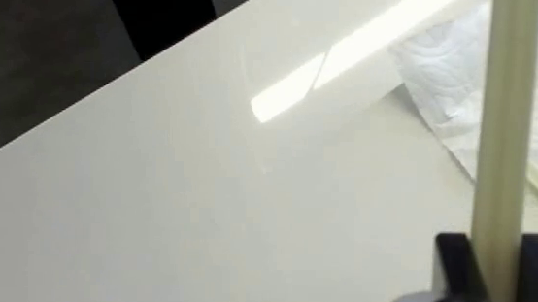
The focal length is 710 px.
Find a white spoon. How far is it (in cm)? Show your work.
Location: (511, 100)
Edges: (480, 133), (529, 136)
Apparent size = √((529 - 480)² + (136 - 133)²) = 49 px
Physical size ≈ 1.0 cm
Depth = focal length × physical size / apparent size = 710 × 1.0 / 49 = 14.5 cm
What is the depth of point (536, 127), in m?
0.395
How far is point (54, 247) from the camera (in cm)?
36.6
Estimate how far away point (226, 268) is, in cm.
36.3
